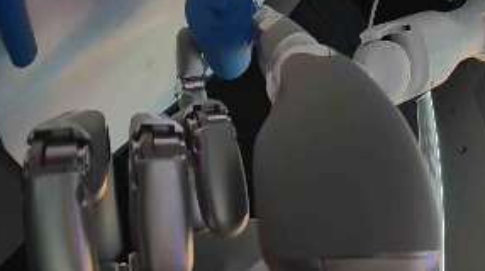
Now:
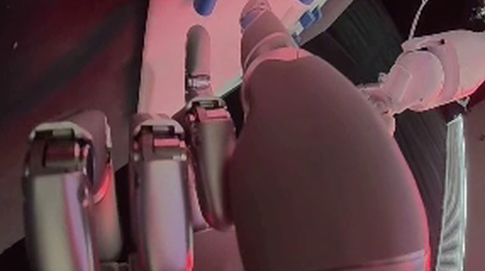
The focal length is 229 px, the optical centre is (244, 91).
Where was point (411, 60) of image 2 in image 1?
[371, 52]
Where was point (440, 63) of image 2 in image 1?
[405, 52]
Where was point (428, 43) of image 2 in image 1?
[390, 30]
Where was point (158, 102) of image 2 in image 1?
hidden
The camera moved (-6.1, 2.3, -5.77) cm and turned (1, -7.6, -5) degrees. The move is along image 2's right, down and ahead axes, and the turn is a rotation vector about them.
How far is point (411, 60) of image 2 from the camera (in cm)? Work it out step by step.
Same point in image 1: (371, 52)
Lens distortion: too large to triangulate
Depth by eye ≈ 35.0 cm
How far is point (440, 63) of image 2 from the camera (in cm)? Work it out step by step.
Same point in image 1: (405, 52)
Lens distortion: too large to triangulate
Depth by eye ≈ 31.9 cm
